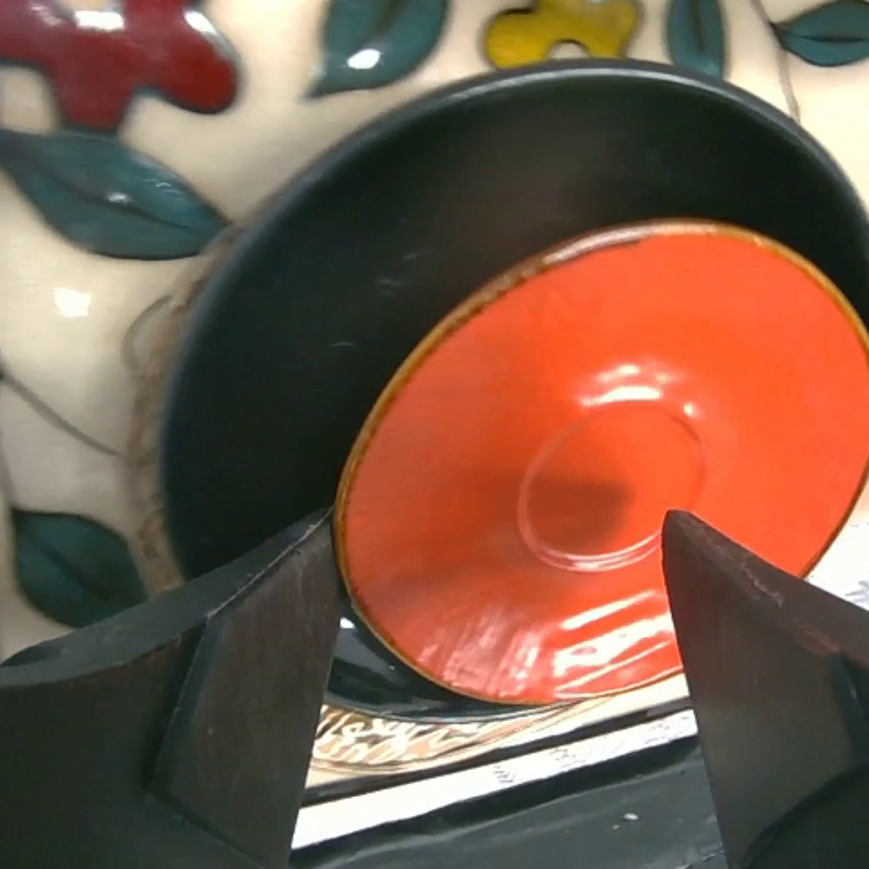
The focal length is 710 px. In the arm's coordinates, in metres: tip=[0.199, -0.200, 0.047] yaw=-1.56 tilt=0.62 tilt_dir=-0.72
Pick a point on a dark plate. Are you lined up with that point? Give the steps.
Dark plate: at (399, 238)
Going straight down, the gripper lands at: (504, 526)
Gap right in the image ~ -0.018 m
Gap up in the image ~ 0.060 m
Image right, in the arm's axes = (cos(yaw), sin(yaw)) = (cos(-1.56), sin(-1.56)) = (0.011, -1.000)
Image up, in the arm's axes = (-sin(yaw), cos(yaw)) = (1.000, 0.011)
Move = gap right * image right + gap up * image up = -0.018 * (0.011, -1.000) + 0.060 * (1.000, 0.011) = (0.060, 0.019) m
New position = tip + move = (0.199, -0.200) + (0.060, 0.019) = (0.259, -0.181) m
Distance to move = sqrt(0.060**2 + 0.019**2) = 0.063 m
Lined up (within 0.02 m)? 0.063 >= 0.02, so no
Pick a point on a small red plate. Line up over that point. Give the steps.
Small red plate: at (609, 453)
Going straight down, the gripper lands at: (504, 526)
Gap right in the image ~ 0.019 m
Gap up in the image ~ 0.017 m
Image right, in the arm's axes = (cos(yaw), sin(yaw)) = (cos(-1.56), sin(-1.56)) = (0.011, -1.000)
Image up, in the arm's axes = (-sin(yaw), cos(yaw)) = (1.000, 0.011)
Move = gap right * image right + gap up * image up = 0.019 * (0.011, -1.000) + 0.017 * (1.000, 0.011) = (0.017, -0.019) m
New position = tip + move = (0.199, -0.200) + (0.017, -0.019) = (0.216, -0.219) m
Distance to move = sqrt(0.017**2 + (-0.019)**2) = 0.025 m
Lined up before the move (within 0.02 m)? 0.025 >= 0.02, so no
